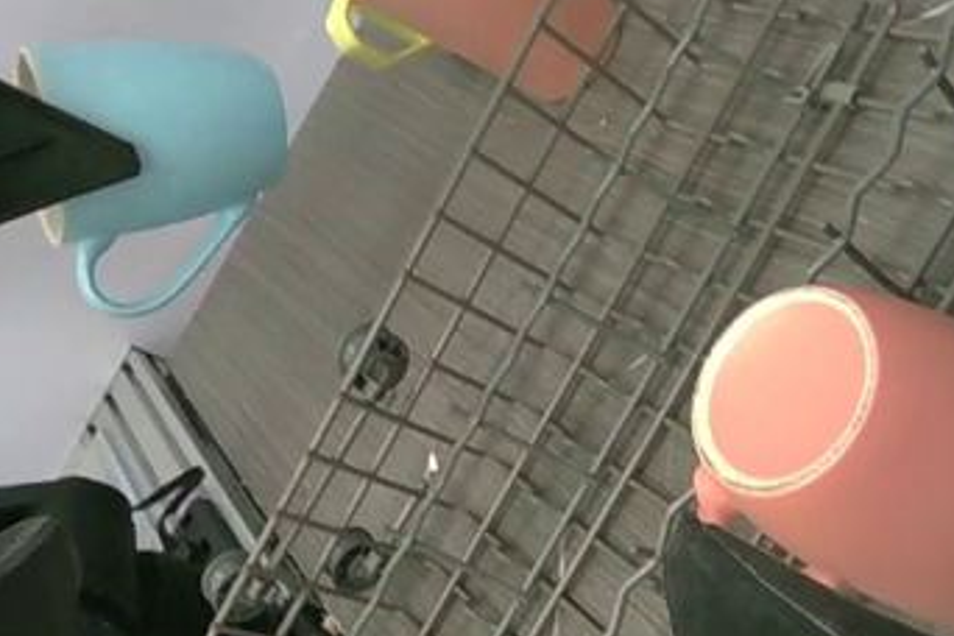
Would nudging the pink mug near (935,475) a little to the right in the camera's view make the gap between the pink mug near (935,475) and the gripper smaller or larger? Larger
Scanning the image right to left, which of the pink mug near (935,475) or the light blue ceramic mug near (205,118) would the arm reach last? The light blue ceramic mug
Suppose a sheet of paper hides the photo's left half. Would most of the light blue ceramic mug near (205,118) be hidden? Yes
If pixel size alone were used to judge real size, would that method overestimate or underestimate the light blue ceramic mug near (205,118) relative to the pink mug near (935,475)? Underestimate
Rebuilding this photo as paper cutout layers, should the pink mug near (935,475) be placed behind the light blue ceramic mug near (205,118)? No
